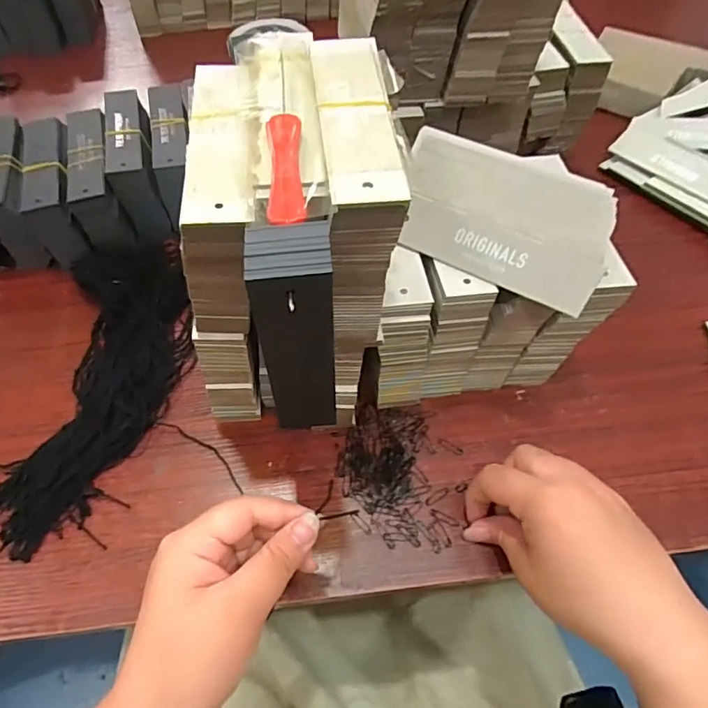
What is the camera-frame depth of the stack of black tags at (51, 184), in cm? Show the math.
Opposite edges: (32, 120), (62, 267)
Actual span parallel to the image plane ≈ 13.9 cm
Span in pixels = √((62 − 32)² + (267 − 120)²) = 150 px
Focal length ≈ 520 px
Depth = focal length × actual span ÷ span in pixels = 520 × 13.9 ÷ 150 = 48.2 cm
